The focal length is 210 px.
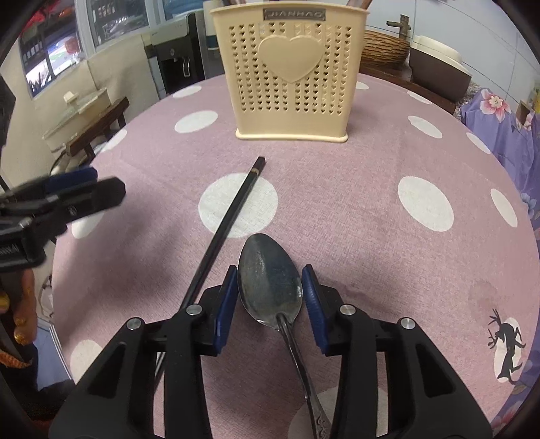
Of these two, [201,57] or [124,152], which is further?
[201,57]

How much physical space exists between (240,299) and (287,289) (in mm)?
32

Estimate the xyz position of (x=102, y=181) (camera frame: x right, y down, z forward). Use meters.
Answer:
(-0.097, -0.021, 0.089)

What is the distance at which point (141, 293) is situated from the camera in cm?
12.8

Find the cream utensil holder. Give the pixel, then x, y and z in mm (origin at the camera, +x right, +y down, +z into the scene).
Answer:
[290, 71], at (19, -137, 159)

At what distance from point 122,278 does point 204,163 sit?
14.2 centimetres

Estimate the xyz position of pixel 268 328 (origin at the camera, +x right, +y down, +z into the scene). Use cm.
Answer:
(-0.1, 6.7, 11.3)

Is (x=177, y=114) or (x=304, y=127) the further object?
(x=177, y=114)

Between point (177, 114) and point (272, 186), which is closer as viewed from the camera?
point (272, 186)

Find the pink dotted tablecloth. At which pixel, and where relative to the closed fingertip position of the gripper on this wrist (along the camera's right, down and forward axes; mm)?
(371, 236), offset (76, -22, 16)

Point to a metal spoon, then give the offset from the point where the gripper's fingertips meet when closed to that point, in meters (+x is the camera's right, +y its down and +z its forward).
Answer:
[270, 280], offset (-0.001, -0.002, -0.016)

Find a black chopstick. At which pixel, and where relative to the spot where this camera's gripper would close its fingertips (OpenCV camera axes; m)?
(229,222), offset (-0.033, -0.033, 0.028)

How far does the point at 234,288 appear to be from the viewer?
106 mm

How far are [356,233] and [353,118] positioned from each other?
0.20 metres

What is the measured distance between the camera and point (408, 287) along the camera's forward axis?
0.389 feet

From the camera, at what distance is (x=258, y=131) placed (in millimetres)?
223

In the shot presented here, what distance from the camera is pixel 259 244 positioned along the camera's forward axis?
12.9 cm

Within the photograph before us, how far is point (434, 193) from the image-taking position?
0.550ft

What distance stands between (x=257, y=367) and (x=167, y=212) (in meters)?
0.15

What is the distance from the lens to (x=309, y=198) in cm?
17.2

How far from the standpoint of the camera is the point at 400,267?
0.13 m
